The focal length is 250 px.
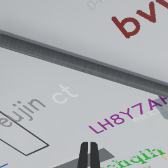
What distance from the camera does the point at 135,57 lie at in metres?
0.163

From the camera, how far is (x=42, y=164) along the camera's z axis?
264 mm

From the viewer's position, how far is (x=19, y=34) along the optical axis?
0.521 feet

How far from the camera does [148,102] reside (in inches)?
7.47

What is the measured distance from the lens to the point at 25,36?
6.27 inches

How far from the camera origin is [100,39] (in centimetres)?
15.6

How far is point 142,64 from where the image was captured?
0.544ft
